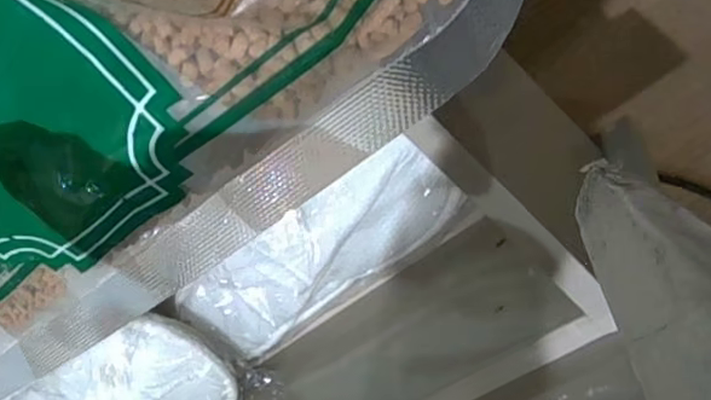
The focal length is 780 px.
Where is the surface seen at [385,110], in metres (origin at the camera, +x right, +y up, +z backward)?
(0.004, 0.012, -0.109)

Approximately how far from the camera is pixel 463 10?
3.93 inches

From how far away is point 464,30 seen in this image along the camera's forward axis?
103 mm

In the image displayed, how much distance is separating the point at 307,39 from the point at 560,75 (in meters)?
0.839

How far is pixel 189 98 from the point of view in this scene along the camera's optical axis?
105mm

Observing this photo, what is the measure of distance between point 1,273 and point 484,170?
25.5cm

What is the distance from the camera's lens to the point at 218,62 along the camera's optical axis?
101 millimetres

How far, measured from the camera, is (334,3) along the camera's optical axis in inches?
3.71

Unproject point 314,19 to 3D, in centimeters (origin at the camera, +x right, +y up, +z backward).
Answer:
(-0.5, 2.2, -9.6)

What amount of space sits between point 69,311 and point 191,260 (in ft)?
0.108

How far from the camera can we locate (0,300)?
14.9cm

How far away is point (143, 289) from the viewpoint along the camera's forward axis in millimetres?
141

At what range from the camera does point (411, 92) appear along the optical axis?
10.8 centimetres

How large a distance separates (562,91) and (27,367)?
80.6 cm

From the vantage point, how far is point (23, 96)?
0.109 metres

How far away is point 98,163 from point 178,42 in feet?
0.089

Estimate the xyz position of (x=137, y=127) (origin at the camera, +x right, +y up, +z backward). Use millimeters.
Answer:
(-31, 11, -110)

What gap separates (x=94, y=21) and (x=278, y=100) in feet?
0.086
